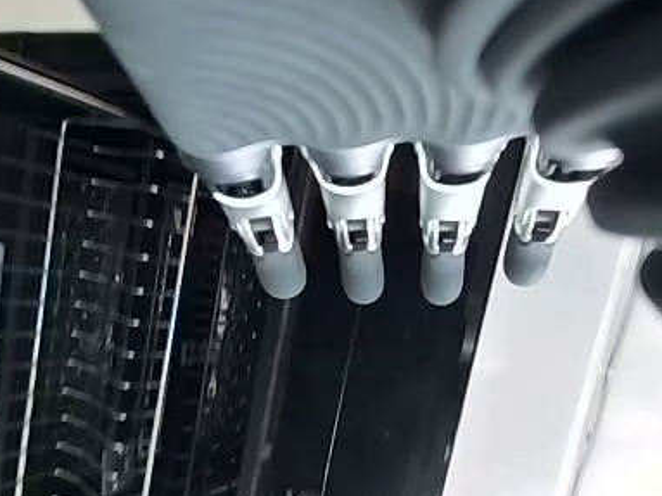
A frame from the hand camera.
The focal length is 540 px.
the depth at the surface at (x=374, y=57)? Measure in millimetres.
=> 76 mm
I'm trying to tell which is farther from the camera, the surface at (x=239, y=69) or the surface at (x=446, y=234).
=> The surface at (x=446, y=234)
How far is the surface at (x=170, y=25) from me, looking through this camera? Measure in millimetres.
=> 76 mm
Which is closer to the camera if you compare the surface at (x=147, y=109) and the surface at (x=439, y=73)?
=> The surface at (x=439, y=73)
